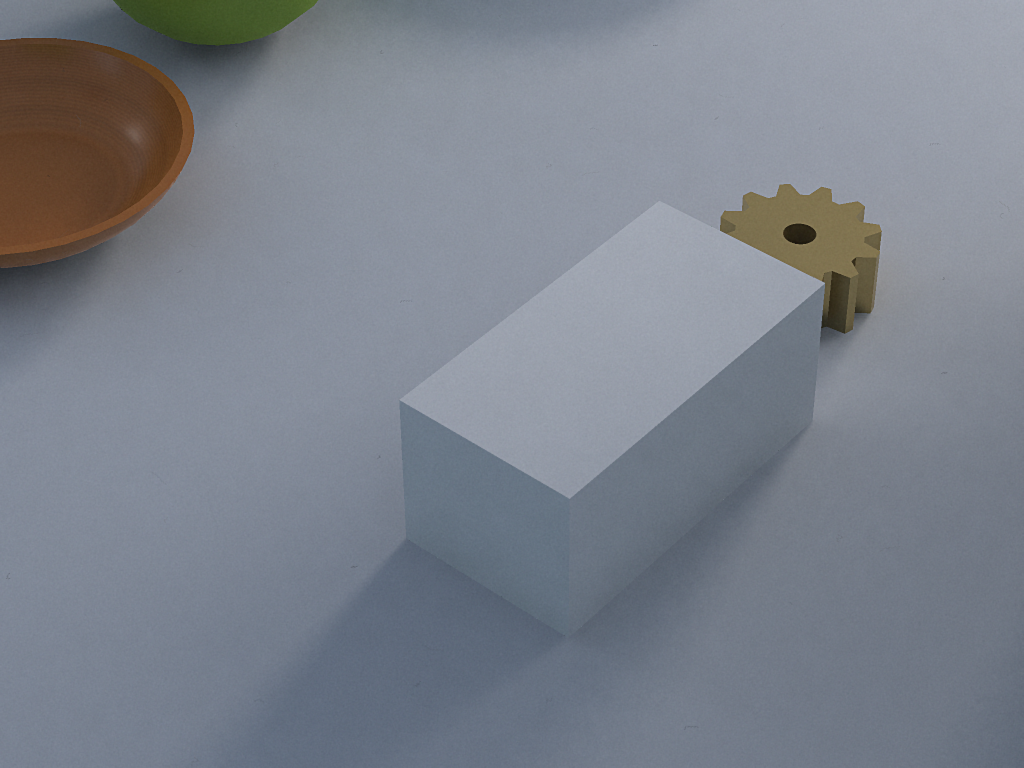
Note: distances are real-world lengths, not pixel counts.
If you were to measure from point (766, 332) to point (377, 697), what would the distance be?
0.391ft

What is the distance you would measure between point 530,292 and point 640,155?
0.213ft

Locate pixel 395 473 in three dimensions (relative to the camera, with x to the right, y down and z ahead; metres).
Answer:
(-0.027, 0.021, 0.614)

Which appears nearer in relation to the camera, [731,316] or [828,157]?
[731,316]

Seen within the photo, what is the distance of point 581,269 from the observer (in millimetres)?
603

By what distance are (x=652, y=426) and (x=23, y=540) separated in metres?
0.15

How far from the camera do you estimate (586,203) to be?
27.20 inches

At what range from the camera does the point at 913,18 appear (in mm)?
754

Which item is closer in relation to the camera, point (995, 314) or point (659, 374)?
point (659, 374)

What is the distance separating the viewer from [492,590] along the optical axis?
585mm

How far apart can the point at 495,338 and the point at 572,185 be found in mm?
121

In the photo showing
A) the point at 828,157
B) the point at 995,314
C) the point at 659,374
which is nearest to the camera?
the point at 659,374

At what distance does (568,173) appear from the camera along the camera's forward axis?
2.299ft

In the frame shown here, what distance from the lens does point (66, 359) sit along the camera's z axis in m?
0.65

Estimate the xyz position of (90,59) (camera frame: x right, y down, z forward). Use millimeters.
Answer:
(-115, -88, 711)

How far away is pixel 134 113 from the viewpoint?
0.70 m

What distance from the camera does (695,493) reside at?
0.59 meters

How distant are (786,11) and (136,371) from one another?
9.14 inches

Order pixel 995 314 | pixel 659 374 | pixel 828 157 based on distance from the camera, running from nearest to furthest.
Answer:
pixel 659 374 < pixel 995 314 < pixel 828 157

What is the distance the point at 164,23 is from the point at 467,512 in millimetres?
213

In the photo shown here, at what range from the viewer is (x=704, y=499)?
59.9 centimetres

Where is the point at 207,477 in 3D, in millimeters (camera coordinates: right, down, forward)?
(-72, 22, 614)
